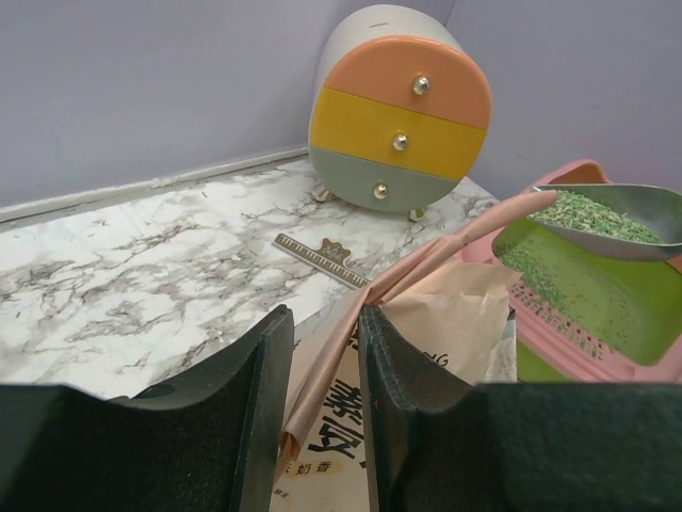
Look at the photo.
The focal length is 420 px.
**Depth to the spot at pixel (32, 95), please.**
41.7 centimetres

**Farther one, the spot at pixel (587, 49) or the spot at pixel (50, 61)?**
The spot at pixel (587, 49)

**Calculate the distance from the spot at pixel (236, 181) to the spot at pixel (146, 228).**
15.7 centimetres

